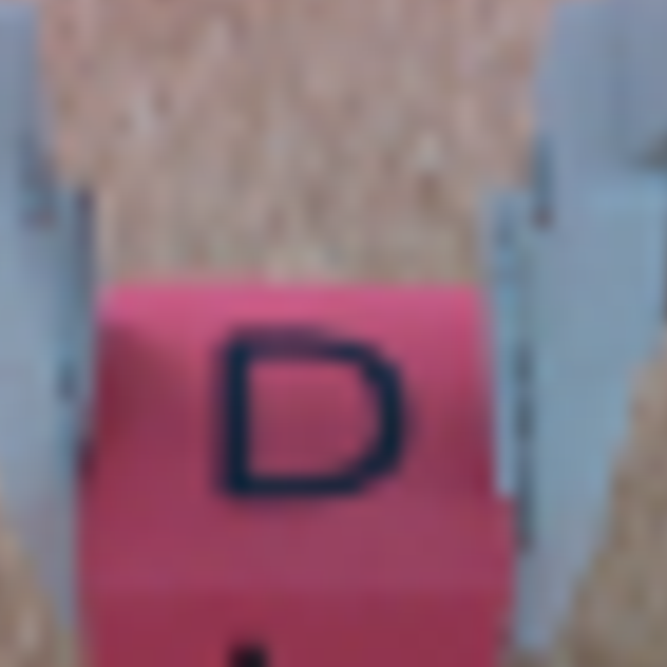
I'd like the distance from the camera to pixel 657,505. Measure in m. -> 0.227
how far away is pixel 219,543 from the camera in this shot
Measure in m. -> 0.172
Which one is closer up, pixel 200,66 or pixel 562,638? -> pixel 562,638
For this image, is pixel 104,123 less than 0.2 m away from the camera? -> no
